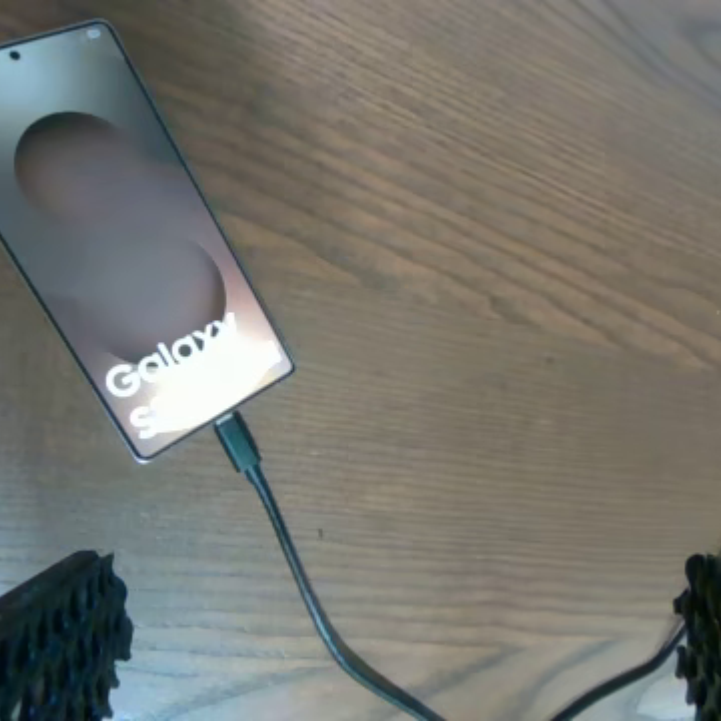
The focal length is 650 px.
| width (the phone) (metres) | 0.08 |
